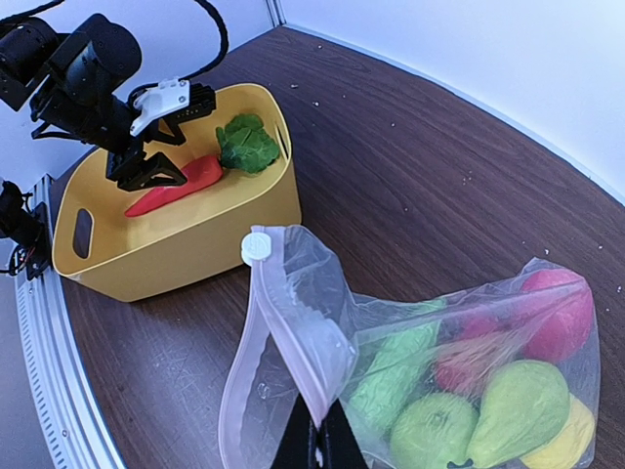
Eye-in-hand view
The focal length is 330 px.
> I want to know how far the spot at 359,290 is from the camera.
348 mm
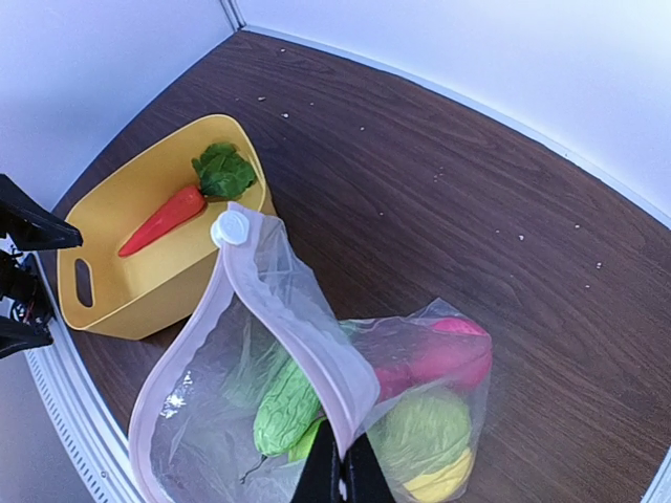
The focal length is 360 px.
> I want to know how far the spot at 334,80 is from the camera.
580 mm
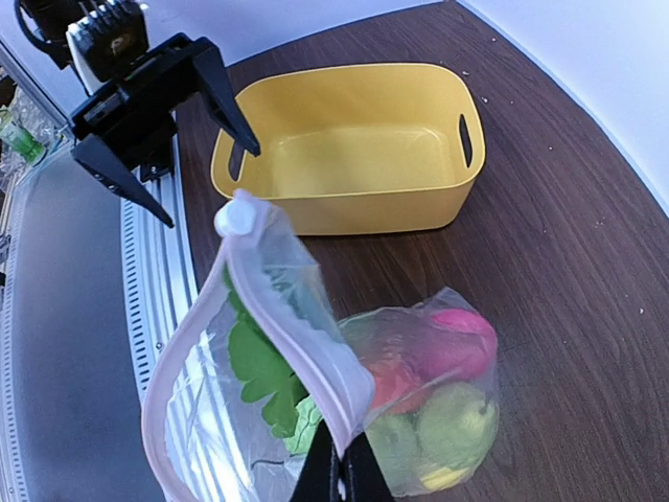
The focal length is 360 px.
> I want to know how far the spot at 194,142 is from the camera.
584 mm
